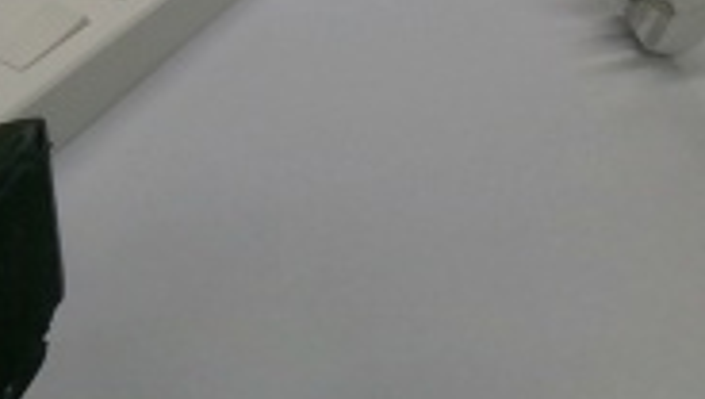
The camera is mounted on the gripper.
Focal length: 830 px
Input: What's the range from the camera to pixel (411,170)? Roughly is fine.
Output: around 25 centimeters
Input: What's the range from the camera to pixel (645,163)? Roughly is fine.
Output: around 27 centimeters
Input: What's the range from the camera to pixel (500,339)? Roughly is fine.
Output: around 22 centimeters
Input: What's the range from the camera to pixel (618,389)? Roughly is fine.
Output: around 21 centimeters
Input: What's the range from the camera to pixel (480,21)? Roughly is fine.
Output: around 32 centimeters
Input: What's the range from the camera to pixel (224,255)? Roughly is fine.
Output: around 22 centimeters
